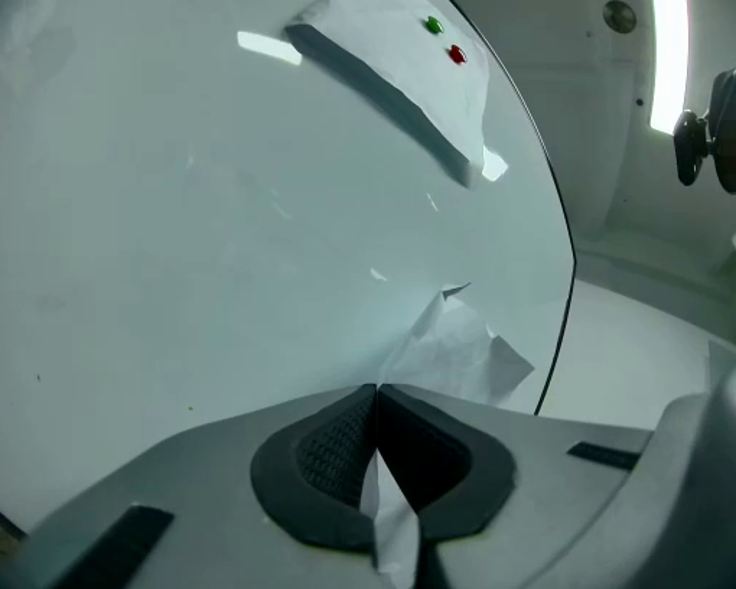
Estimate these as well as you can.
Input: Please tell me the depth of the spot at (566, 279) as seen from the camera. Measure in cm.
Output: 40.9 centimetres.
Input: how much behind the spot at (241, 153) is the spot at (528, 214)
Measure in cm.
Output: Approximately 17.7 centimetres.
Input: Say the depth of the spot at (534, 243). Measure in cm.
Output: Estimated at 27.5 centimetres.
